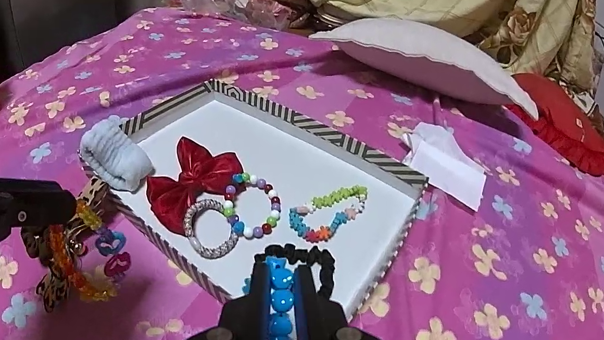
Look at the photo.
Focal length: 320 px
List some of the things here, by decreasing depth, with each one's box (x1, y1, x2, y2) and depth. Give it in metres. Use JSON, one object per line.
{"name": "white pillow", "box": [311, 18, 538, 119], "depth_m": 0.449}
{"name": "white striped box", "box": [109, 80, 427, 318], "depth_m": 0.332}
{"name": "colorful beaded bracelet", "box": [223, 173, 281, 239], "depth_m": 0.323}
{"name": "light blue scrunchie", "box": [80, 115, 153, 192], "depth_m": 0.312}
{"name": "silver hair tie", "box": [183, 199, 238, 259], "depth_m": 0.305}
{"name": "colorful beaded bracelet", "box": [288, 186, 368, 243], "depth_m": 0.302}
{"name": "red velvet bow", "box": [146, 137, 243, 236], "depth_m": 0.300}
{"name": "black beaded bracelet", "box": [254, 244, 335, 299], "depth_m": 0.271}

